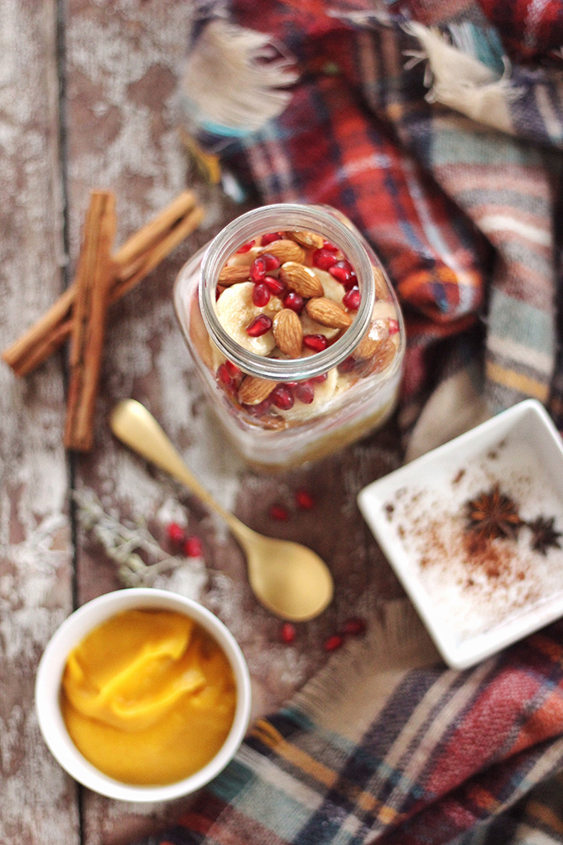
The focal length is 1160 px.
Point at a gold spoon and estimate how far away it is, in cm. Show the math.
Pixel: (265, 556)
Opposite edges: (115, 408), (320, 611)
Span in the image = √((320 - 115)² + (611 - 408)²) = 289 px
Physical span ≈ 12.6 cm
Depth = focal length × physical span / span in the image = 1160 × 12.6 / 289 = 50.6 cm
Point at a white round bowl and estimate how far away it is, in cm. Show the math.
Pixel: (54, 690)
Opposite edges: (37, 677), (248, 711)
Span in the image = √((248 - 37)² + (711 - 677)²) = 214 px
Physical span ≈ 8.6 cm
Depth = focal length × physical span / span in the image = 1160 × 8.6 / 214 = 46.6 cm
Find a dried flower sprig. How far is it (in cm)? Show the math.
Pixel: (125, 543)
Opposite edges: (73, 497), (161, 574)
Span in the image = √((161 - 73)² + (574 - 497)²) = 117 px
Physical span ≈ 5.1 cm
Depth = focal length × physical span / span in the image = 1160 × 5.1 / 117 = 50.6 cm
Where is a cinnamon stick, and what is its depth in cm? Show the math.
Pixel: (89, 318)
Opposite edges: (77, 450), (104, 191)
Span in the image = √((104 - 77)² + (450 - 191)²) = 260 px
Physical span ≈ 11.3 cm
Depth = focal length × physical span / span in the image = 1160 × 11.3 / 260 = 50.4 cm
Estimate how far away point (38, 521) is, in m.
0.515
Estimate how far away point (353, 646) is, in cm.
50.3
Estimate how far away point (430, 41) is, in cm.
49.0
